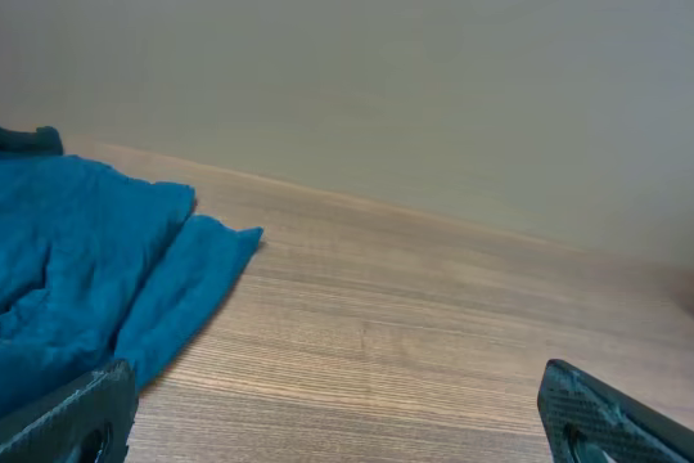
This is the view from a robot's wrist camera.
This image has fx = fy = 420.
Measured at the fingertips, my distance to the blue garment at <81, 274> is 289 mm.
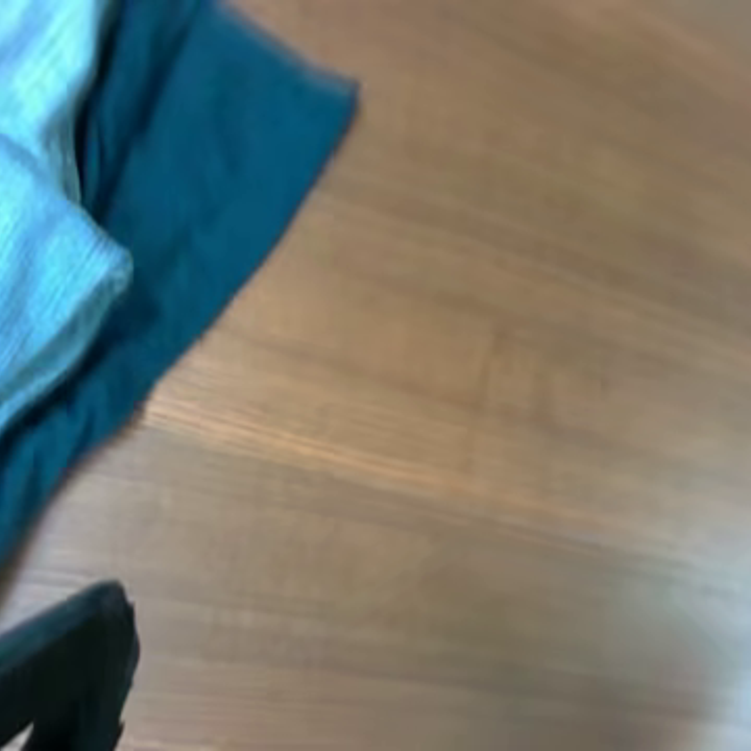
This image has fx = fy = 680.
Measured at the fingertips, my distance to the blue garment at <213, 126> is 305 mm.
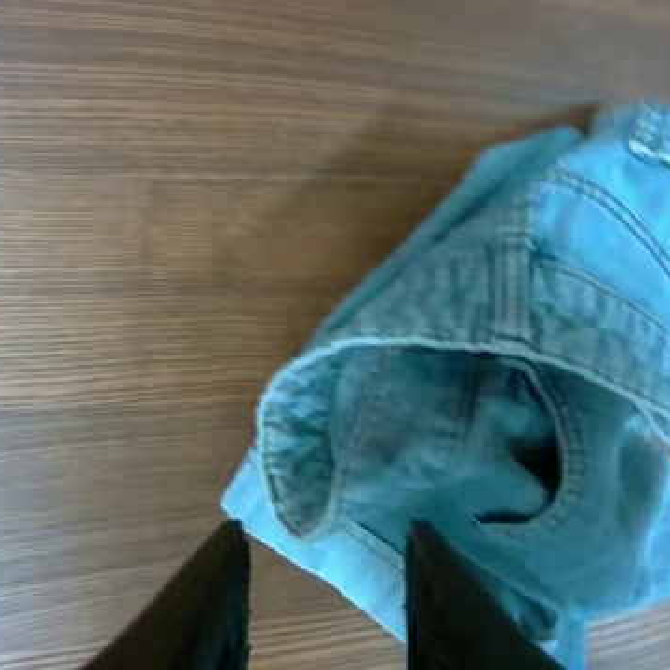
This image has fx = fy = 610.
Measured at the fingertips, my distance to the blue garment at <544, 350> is 154 mm.
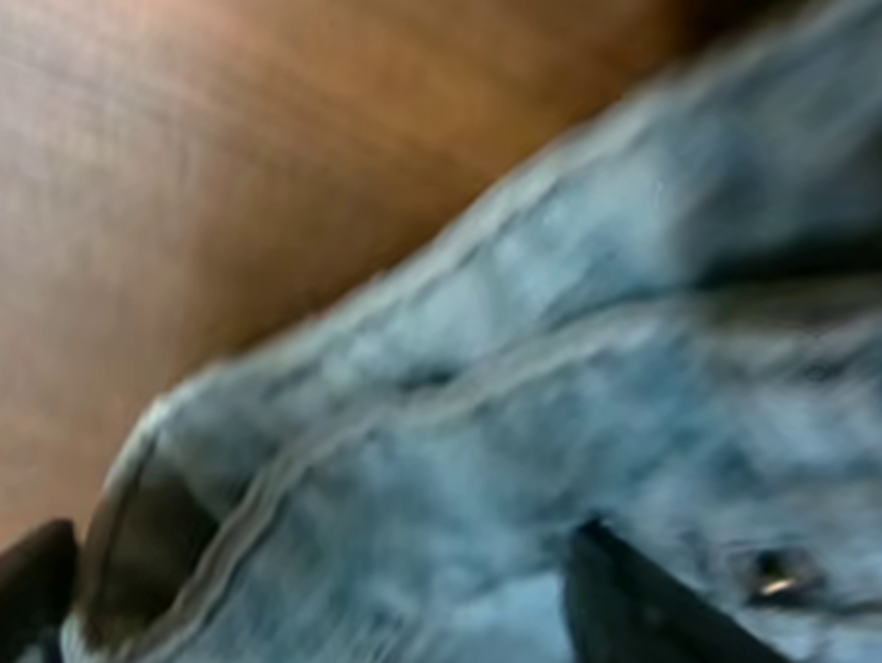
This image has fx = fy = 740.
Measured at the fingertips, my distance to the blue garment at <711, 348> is 55 mm.
